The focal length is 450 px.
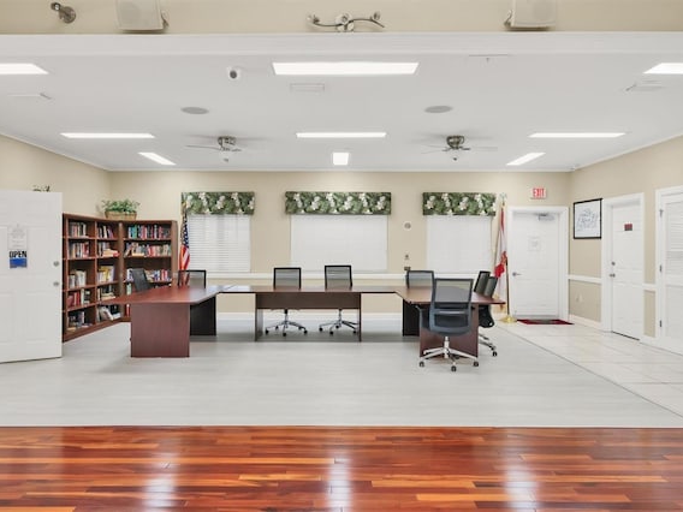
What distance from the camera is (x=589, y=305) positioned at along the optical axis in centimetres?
830

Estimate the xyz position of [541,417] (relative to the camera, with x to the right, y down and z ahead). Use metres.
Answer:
(1.63, 1.32, 3.74)

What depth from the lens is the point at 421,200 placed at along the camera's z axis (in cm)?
892

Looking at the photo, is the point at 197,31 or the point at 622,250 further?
the point at 622,250

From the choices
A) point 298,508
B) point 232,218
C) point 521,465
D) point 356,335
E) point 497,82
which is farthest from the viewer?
point 232,218

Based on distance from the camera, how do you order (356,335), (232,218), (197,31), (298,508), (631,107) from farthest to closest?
1. (232,218)
2. (356,335)
3. (631,107)
4. (197,31)
5. (298,508)

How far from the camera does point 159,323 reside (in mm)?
5604

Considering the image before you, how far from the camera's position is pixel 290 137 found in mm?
6383

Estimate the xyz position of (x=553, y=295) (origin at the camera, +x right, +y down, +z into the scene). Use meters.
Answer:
(4.20, 0.78, 9.12)

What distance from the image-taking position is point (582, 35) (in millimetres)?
3532

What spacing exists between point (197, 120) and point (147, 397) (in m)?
3.29

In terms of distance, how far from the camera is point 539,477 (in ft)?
9.08

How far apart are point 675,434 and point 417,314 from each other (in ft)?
12.9

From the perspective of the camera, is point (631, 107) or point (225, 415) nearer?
point (225, 415)

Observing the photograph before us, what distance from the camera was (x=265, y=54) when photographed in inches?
139

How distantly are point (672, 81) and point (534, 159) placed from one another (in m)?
3.63

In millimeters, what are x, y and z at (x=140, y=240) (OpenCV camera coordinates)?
(-3829, -285, 8423)

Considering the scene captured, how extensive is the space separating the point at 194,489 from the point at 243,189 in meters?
6.90

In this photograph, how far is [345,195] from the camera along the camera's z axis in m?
8.80

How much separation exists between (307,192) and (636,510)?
720 centimetres

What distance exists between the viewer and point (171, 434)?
10.7 ft

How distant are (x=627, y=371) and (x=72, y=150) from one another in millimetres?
8325

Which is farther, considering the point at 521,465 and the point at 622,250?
the point at 622,250
